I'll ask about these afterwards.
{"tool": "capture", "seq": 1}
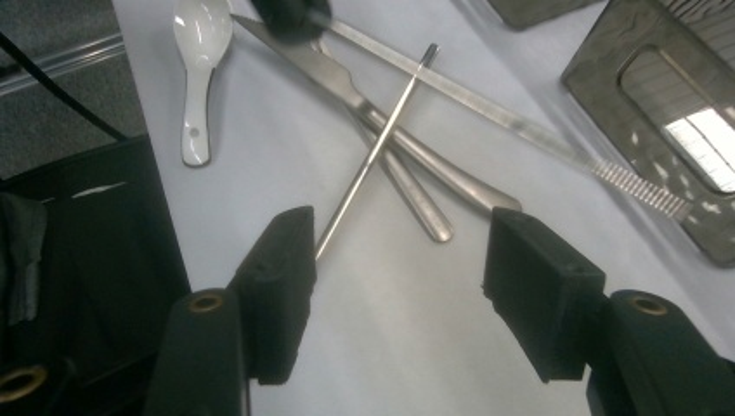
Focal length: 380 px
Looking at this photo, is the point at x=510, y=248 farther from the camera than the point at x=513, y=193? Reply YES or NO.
NO

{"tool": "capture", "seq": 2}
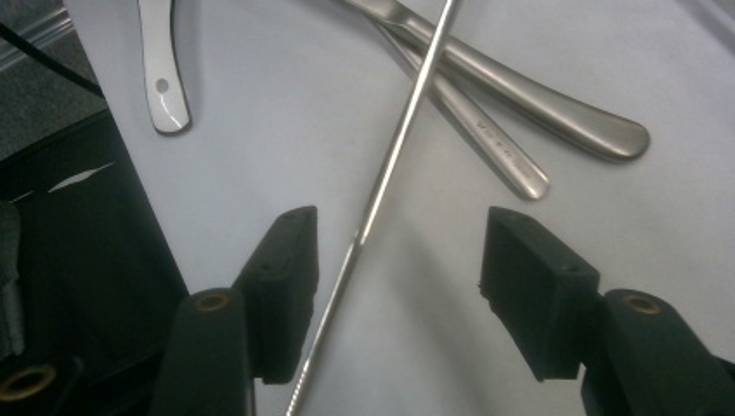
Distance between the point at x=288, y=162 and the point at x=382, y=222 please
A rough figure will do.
Looks like 5 centimeters.

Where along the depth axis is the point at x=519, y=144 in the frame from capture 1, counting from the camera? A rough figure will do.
The point at x=519, y=144 in the frame from capture 1 sits about 24 centimeters away.

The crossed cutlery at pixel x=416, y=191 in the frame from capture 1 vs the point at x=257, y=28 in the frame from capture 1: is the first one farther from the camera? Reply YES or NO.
NO

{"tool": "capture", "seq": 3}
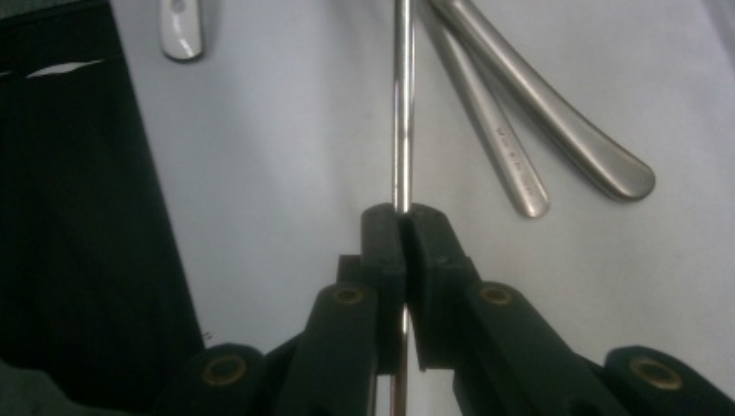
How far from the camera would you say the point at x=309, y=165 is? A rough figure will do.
Estimated at 15 centimeters.

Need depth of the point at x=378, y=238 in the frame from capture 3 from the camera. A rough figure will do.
It's 9 centimeters away.

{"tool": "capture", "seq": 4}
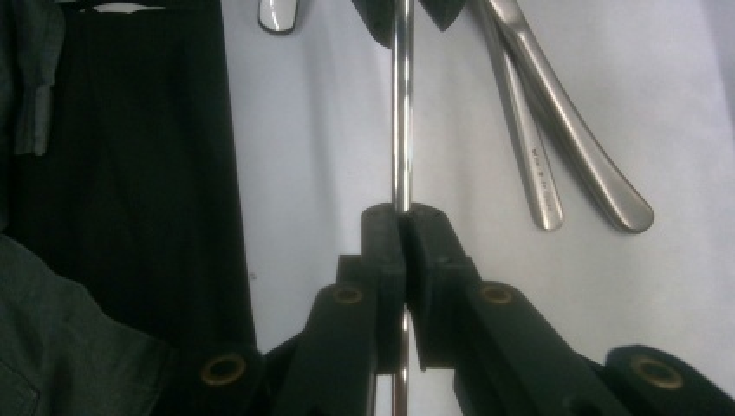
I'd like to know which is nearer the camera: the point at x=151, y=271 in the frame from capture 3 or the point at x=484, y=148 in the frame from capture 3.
The point at x=484, y=148 in the frame from capture 3, I think.

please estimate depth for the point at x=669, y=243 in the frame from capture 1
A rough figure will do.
Around 21 centimeters.

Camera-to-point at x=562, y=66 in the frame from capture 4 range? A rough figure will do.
Roughly 18 centimeters from the viewpoint.

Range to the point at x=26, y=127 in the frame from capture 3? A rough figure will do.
21 centimeters from the camera.

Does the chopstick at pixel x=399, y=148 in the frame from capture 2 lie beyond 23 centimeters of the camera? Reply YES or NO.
NO

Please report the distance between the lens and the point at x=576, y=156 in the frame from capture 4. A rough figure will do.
The depth is 17 centimeters.

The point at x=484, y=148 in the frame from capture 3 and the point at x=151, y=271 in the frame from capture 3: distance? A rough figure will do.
Straight line: 18 centimeters.

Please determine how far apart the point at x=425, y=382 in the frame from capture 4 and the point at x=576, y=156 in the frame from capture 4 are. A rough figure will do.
~12 centimeters

